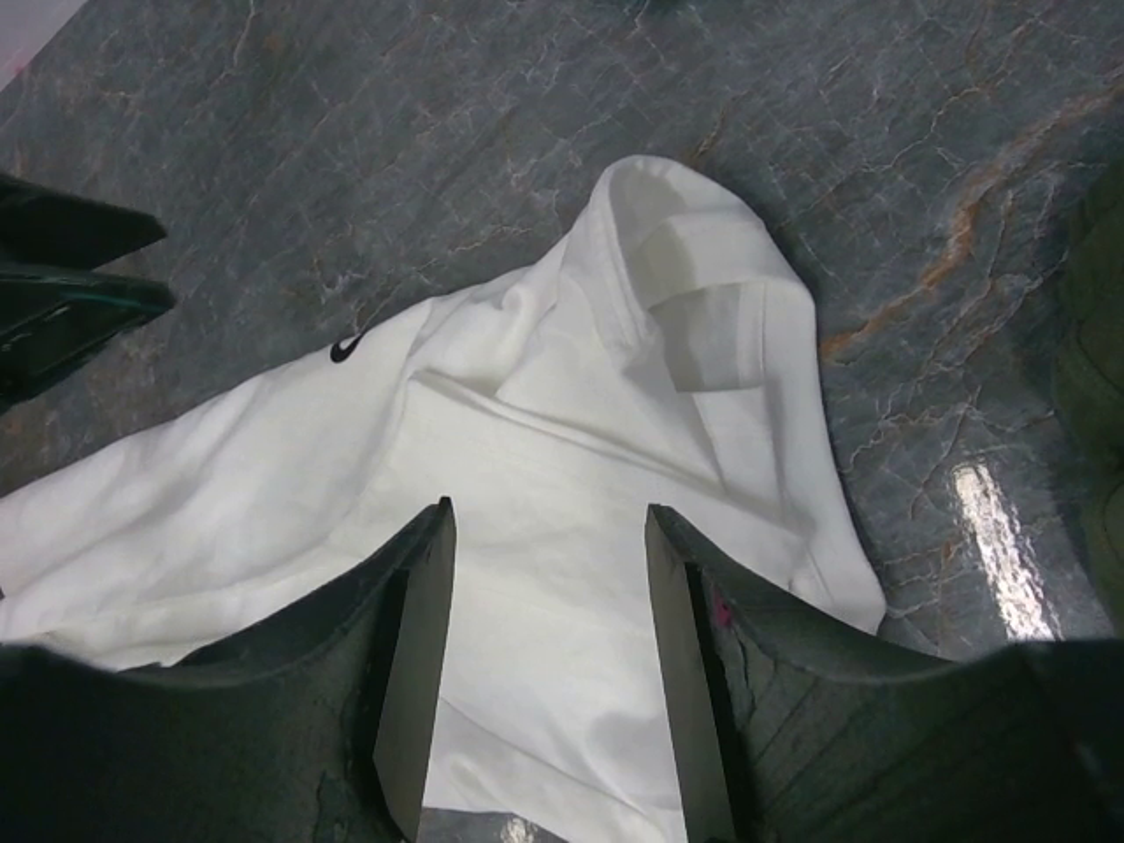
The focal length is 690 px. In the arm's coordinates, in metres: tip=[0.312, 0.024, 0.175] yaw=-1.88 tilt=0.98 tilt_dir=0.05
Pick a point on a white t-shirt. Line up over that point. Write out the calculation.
White t-shirt: pixel (629, 373)
Where the gripper would land: (723, 482)
Error right in the image ≈ -0.026 m
Error up in the image ≈ 0.043 m
Image right, in the arm's axes = (cos(yaw), sin(yaw)) = (cos(-1.88), sin(-1.88)) = (-0.304, -0.953)
Image up, in the arm's axes = (-sin(yaw), cos(yaw)) = (0.953, -0.304)
Move = error right * image right + error up * image up = -0.026 * (-0.304, -0.953) + 0.043 * (0.953, -0.304) = (0.049, 0.012) m
Goal = tip + move = (0.312, 0.024) + (0.049, 0.012) = (0.361, 0.036) m
Distance to move = sqrt(0.049^2 + 0.012^2) = 0.050 m
Lined up already (within 0.02 m)? 0.050 >= 0.02, so no
